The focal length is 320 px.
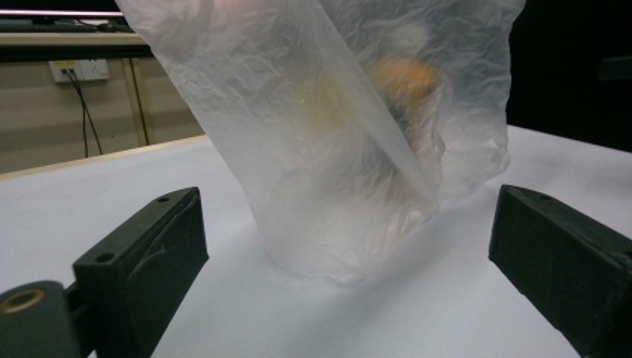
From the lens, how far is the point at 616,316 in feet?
0.201

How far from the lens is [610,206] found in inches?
13.81

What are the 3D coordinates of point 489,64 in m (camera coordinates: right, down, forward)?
(0.148, -0.098, 0.274)

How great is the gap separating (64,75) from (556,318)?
159.0cm

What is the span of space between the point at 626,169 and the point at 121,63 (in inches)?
63.30

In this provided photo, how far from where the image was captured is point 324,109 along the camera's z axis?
0.178 metres

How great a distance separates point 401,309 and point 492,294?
0.072 metres

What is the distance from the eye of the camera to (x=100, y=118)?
1371mm

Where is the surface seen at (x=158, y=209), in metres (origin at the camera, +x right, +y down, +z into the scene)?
(-0.039, 0.008, 0.081)

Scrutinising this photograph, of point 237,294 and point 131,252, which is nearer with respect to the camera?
point 131,252

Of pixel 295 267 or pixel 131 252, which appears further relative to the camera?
pixel 295 267

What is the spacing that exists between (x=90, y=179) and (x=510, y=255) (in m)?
0.414

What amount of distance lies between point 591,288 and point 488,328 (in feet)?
0.554

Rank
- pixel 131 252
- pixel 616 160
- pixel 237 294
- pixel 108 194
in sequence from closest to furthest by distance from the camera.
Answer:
1. pixel 131 252
2. pixel 237 294
3. pixel 108 194
4. pixel 616 160

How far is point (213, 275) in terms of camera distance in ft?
0.790

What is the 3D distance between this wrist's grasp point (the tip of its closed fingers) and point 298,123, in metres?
0.078

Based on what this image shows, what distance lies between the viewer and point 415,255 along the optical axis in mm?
269

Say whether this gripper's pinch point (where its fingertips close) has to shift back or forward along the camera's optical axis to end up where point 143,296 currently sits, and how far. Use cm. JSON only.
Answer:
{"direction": "back", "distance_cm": 4.7}

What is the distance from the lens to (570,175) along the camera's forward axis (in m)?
0.421

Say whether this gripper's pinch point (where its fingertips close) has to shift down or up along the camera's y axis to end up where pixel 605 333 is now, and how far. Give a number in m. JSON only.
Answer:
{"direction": "down", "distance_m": 0.023}

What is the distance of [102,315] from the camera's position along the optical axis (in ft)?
0.199

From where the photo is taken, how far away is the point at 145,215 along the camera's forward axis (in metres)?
0.077

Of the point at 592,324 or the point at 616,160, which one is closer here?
the point at 592,324

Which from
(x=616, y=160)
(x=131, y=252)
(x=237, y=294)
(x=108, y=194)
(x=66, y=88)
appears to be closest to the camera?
(x=131, y=252)

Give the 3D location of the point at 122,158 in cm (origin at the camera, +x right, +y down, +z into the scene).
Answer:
(-25.3, -2.7, 42.1)

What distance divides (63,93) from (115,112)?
191 mm

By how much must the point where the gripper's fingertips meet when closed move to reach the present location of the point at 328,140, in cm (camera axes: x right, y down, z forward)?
(-0.2, -2.9, 7.1)
